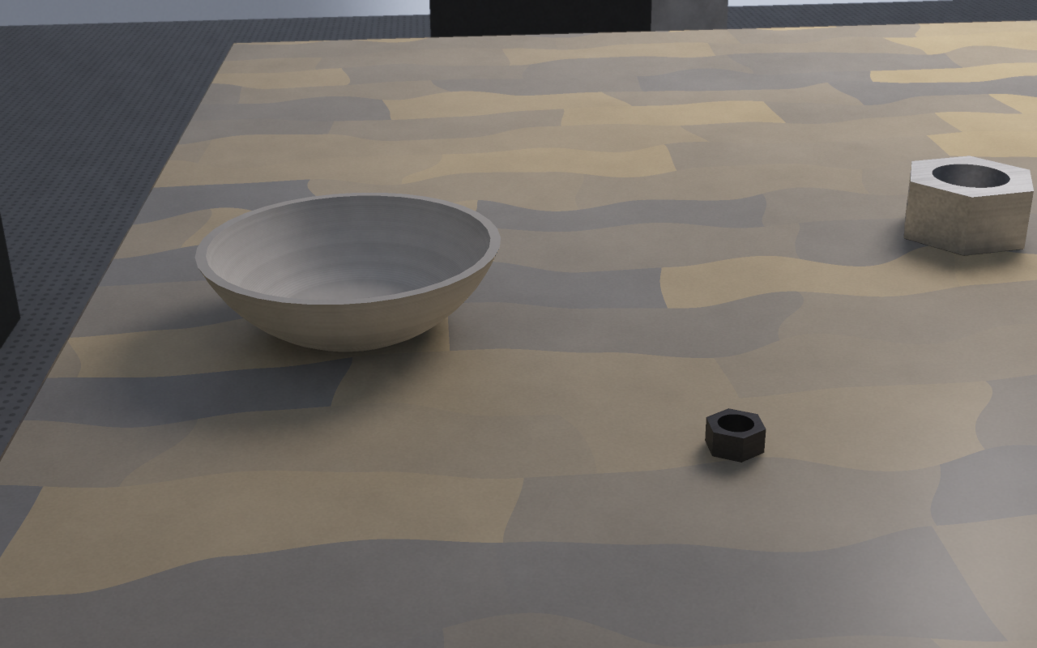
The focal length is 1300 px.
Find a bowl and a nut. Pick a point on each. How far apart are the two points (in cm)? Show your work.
Bowl: pixel (349, 266), depth ~ 40.6 cm
Nut: pixel (968, 208), depth ~ 41.8 cm
Gap across the image ~ 19.9 cm
Depth gap = 41.8 - 40.6 = 1.2 cm
Total distance = sqrt(gap across the image**2 + depth gap**2) = sqrt(19.9**2 + 1.2**2) = 19.9 cm
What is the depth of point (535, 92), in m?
0.61
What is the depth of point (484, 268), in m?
0.36
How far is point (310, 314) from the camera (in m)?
0.34
